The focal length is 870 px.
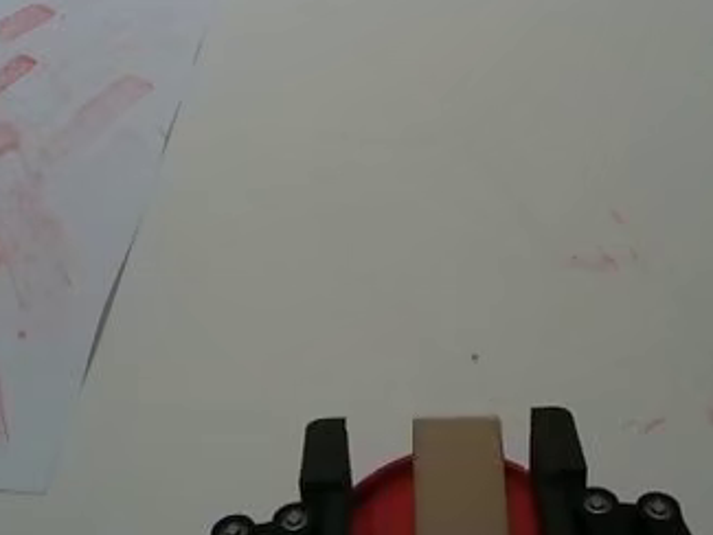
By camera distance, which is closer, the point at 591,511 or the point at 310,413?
the point at 591,511

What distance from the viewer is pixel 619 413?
0.224 m

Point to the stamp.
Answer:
(459, 514)

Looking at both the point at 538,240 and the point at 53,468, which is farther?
the point at 538,240

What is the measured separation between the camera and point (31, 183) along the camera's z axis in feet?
0.902

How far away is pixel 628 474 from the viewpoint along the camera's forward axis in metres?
0.216

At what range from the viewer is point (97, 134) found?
0.283 m

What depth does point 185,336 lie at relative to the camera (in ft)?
0.803

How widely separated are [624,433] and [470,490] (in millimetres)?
87

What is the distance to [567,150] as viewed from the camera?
0.873 feet

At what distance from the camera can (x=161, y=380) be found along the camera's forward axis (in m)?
0.239

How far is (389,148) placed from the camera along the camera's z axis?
0.272m

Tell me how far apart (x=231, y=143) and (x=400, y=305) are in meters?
0.080

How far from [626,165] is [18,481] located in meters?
0.192

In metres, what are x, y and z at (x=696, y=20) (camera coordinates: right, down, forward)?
(0.117, -0.085, 0.286)

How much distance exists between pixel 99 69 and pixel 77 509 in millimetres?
149

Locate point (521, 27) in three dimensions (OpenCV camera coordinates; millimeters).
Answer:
(57, -83, 291)

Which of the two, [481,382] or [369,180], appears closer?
[481,382]
